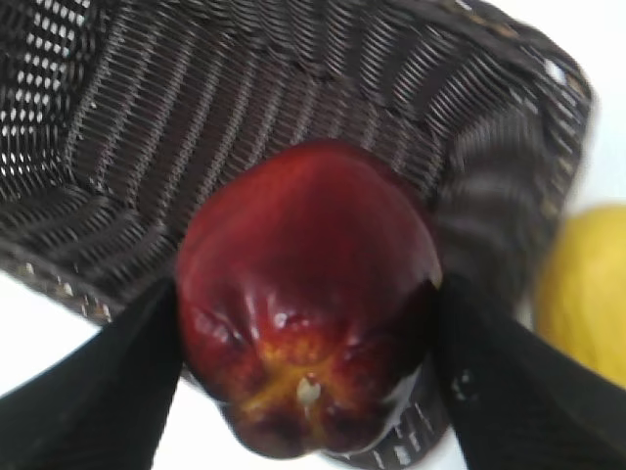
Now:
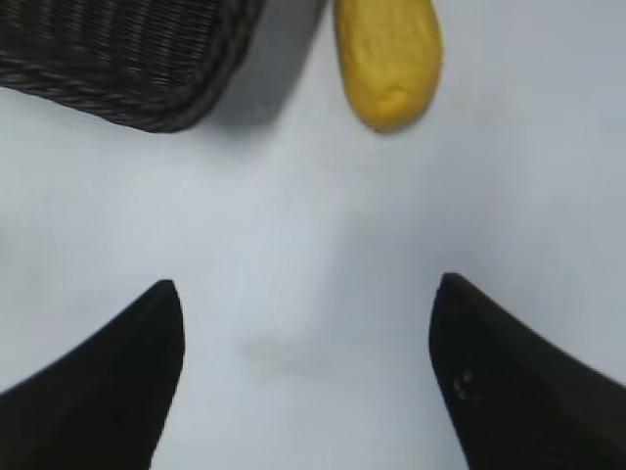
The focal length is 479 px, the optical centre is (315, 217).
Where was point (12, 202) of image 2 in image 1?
hidden
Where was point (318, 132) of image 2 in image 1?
hidden
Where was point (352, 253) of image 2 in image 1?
out of view
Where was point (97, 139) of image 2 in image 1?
hidden
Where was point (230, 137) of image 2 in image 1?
hidden
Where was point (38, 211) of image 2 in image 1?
hidden
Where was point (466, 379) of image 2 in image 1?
on the gripper
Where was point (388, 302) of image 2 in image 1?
out of view
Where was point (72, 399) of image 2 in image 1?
on the gripper
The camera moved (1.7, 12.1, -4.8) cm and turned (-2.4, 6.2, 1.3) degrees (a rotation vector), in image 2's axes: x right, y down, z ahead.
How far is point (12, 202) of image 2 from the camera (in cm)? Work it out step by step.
In image 1: hidden, so can't triangulate
Depth ≈ 36.8 cm
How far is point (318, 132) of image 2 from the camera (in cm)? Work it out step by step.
In image 1: hidden, so can't triangulate
Depth ≈ 35.0 cm
